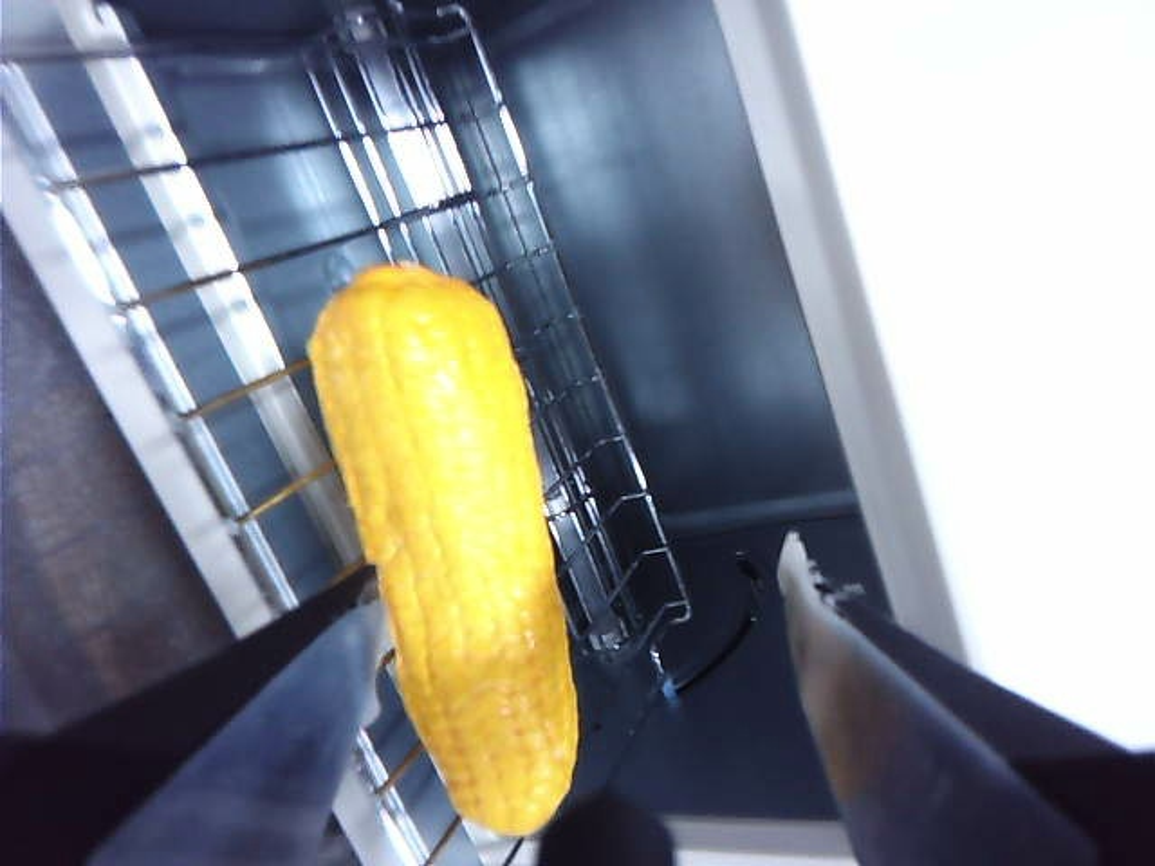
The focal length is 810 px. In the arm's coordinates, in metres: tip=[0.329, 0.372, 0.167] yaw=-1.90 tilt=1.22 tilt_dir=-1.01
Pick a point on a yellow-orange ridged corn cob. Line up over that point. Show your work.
Yellow-orange ridged corn cob: pixel (453, 543)
Spot straight below the gripper: (58, 660)
Gap right in the image ≈ 0.012 m
Gap up in the image ≈ 0.017 m
Image right, in the arm's axes = (cos(yaw), sin(yaw)) = (cos(-1.90), sin(-1.90)) = (-0.323, -0.946)
Image up, in the arm's axes = (-sin(yaw), cos(yaw)) = (0.946, -0.323)
Move = gap right × image right + gap up × image up = 0.012 × (-0.323, -0.946) + 0.017 × (0.946, -0.323) = (0.012, -0.017) m
Goal = tip + move = (0.329, 0.372) + (0.012, -0.017) = (0.341, 0.355) m
Distance to move = √(0.012² + (-0.017)²) = 0.021 m
Lined up to begin with (within 0.02 m)? 0.021 ≥ 0.02, so no
